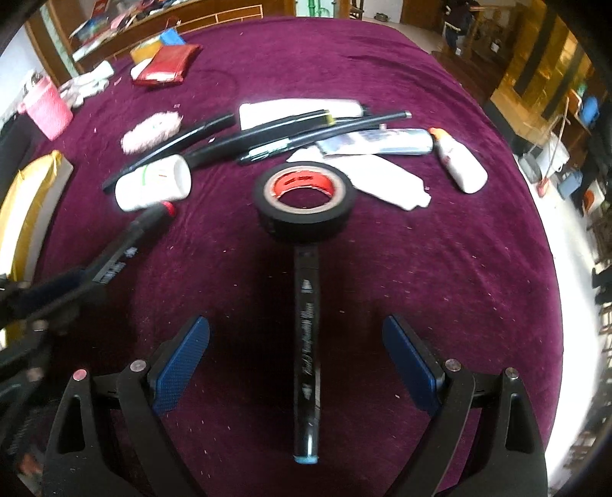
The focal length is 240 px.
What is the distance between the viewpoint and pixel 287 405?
0.114m

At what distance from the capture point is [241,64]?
0.829ft

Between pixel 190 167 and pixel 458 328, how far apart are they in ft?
0.747

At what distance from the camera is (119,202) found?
14.3 cm

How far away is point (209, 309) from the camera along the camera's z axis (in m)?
0.137

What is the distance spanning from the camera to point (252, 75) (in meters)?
0.236

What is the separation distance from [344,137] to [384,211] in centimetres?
6.3

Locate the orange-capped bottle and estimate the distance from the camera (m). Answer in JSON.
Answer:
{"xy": [461, 166], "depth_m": 0.146}

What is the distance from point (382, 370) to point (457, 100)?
325 millimetres

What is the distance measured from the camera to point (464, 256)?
5.49 inches

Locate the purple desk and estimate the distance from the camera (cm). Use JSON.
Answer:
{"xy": [440, 287], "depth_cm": 13.3}

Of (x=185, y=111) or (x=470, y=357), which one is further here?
(x=185, y=111)

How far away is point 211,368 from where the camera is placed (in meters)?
0.123

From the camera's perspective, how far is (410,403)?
0.356 feet

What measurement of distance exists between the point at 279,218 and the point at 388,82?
0.835ft

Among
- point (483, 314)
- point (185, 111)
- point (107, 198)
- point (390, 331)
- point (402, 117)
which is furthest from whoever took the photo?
point (185, 111)

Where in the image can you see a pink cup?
[48,109]

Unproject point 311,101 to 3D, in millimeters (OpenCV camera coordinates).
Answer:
(15, -129, 172)

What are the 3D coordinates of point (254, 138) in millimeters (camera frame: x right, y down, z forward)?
(-29, -83, 158)

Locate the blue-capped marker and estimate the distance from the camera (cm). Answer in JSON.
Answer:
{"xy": [306, 356], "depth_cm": 11.1}

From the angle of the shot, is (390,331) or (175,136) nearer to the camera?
(390,331)
